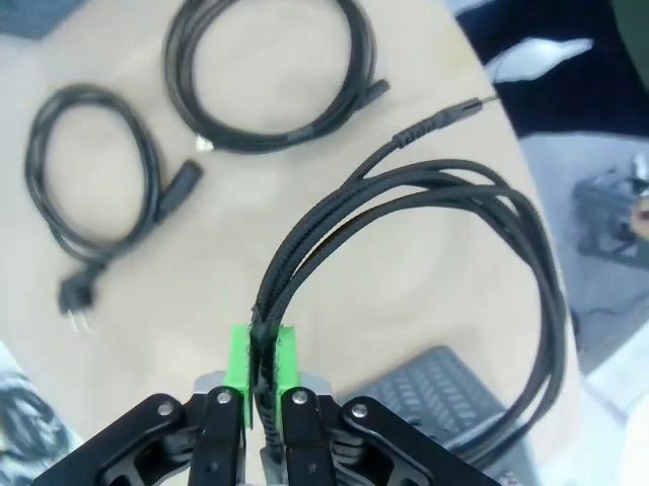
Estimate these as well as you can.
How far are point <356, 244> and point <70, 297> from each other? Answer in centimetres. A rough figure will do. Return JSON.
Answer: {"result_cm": 26}
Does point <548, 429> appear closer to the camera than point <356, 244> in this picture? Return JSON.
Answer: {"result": false}
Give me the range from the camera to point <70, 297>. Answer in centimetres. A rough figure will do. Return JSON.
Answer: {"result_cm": 28}
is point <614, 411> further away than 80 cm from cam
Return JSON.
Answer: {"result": true}
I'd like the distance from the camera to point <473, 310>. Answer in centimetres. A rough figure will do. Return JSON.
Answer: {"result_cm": 35}
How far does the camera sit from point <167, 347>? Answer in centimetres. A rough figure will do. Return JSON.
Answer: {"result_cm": 33}
